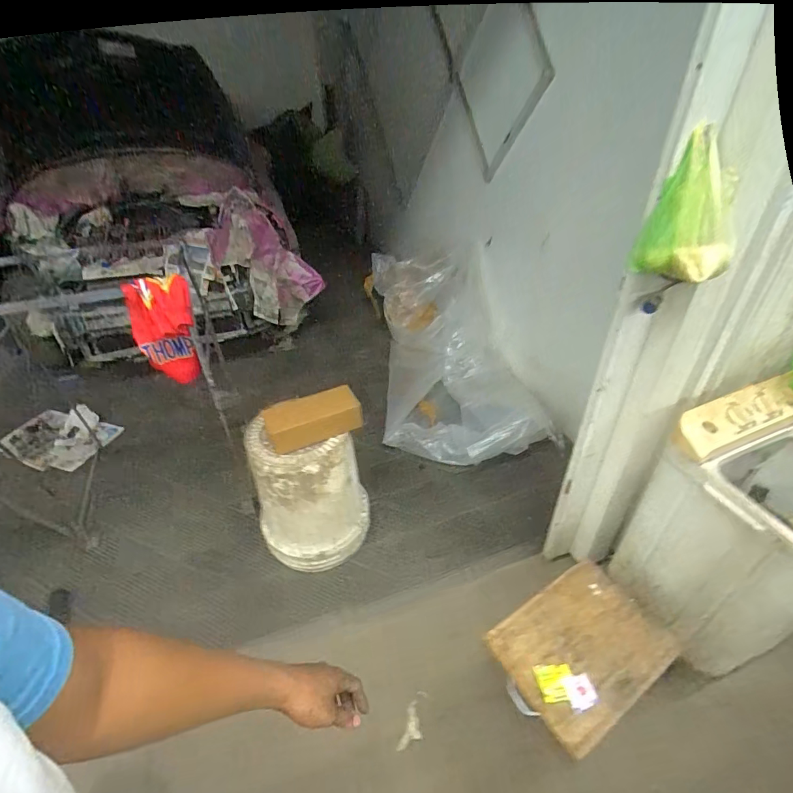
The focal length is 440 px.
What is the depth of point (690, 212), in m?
0.713
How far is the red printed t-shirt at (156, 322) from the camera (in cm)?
131.5
